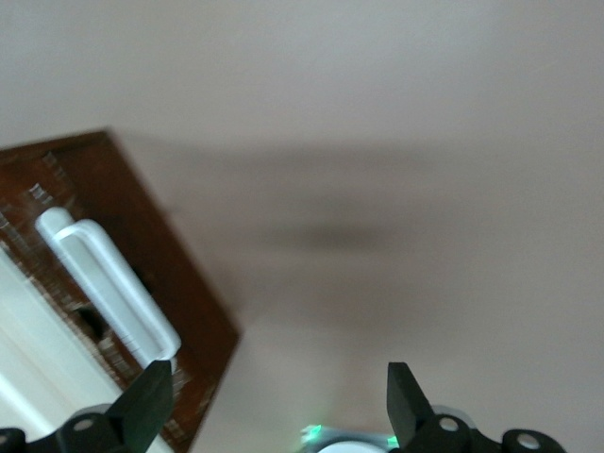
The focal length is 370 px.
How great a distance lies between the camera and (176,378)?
16.60 inches

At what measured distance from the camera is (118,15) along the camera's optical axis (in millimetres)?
408

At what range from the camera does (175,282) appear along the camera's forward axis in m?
0.483

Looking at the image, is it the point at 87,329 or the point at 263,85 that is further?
the point at 263,85

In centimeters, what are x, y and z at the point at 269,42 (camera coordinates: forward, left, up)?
(40.0, 3.9, 20.7)

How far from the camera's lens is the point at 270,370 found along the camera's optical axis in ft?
2.007

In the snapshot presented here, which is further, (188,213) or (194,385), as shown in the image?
(188,213)

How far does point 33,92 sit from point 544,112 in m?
0.606

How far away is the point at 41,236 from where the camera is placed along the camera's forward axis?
33.6 centimetres

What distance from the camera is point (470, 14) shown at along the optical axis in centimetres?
36.5

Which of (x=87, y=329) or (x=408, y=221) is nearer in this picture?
(x=87, y=329)

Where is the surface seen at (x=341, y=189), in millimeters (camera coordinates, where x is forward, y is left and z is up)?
(461, -46, 53)

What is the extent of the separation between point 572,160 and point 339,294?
1.072ft

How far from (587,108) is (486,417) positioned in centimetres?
47.7

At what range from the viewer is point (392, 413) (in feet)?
0.459

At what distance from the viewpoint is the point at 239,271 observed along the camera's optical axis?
0.538 meters

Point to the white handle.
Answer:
[113, 288]

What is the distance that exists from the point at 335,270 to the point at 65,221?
1.065ft
